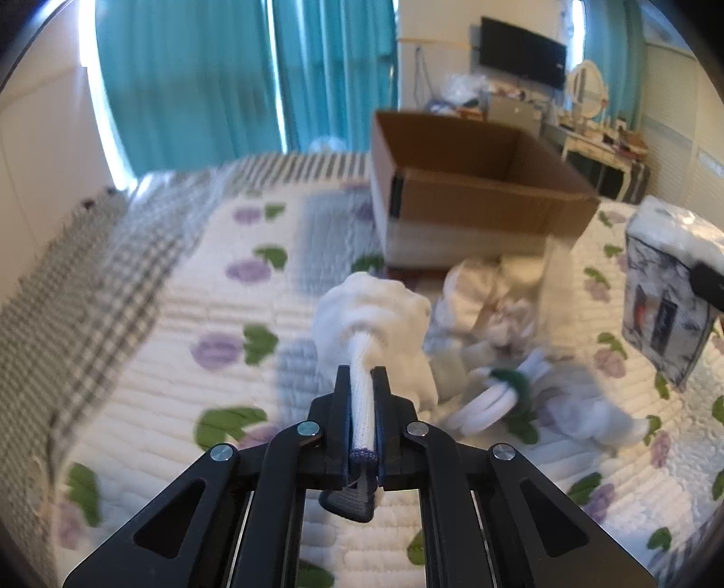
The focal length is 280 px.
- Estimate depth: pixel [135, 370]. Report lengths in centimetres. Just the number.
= 16.7
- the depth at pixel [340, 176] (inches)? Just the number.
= 15.9
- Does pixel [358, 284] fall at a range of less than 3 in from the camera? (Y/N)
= N
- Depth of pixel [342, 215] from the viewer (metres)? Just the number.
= 0.334
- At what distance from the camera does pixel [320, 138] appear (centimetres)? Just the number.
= 185.9
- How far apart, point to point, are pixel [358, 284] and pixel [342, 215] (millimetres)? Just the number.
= 210
